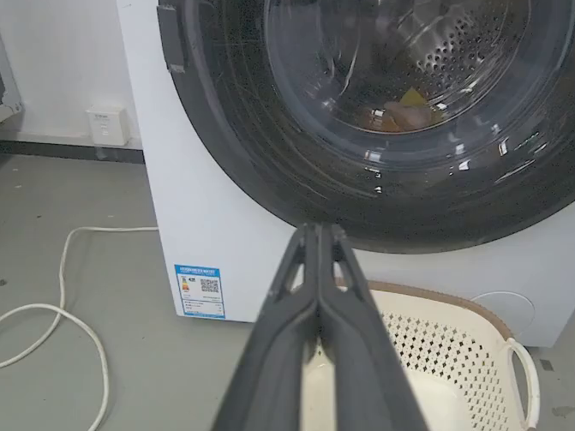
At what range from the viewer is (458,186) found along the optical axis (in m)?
0.47

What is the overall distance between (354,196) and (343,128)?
0.09 metres

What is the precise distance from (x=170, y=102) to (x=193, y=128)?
1.88 inches

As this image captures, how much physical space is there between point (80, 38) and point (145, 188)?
0.40 meters

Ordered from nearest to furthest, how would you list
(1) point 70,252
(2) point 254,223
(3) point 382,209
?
(3) point 382,209 < (2) point 254,223 < (1) point 70,252

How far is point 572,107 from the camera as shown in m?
0.39

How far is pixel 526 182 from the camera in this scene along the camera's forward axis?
1.437 feet

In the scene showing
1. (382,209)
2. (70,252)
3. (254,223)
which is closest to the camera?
(382,209)

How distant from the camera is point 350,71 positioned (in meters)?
0.48

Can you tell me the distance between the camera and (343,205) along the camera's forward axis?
495 mm

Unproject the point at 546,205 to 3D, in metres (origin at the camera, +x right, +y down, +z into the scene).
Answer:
(0.288, -0.011, 0.442)

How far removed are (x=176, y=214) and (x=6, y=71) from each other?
2.862 ft

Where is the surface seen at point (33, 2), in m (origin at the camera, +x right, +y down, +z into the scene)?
(-0.611, -0.513, 1.036)

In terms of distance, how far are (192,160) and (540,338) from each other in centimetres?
58.6

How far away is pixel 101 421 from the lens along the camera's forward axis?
600mm

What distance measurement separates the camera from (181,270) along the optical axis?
647 mm

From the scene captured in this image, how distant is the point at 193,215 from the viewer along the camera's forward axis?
0.58 metres

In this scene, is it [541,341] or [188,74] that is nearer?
[188,74]

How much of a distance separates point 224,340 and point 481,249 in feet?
1.40

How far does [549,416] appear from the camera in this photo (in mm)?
578

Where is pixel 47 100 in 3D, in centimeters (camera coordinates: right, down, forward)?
(-65.0, -31.2, 118.0)

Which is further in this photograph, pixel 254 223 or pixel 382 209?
pixel 254 223

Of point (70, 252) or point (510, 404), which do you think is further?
point (70, 252)
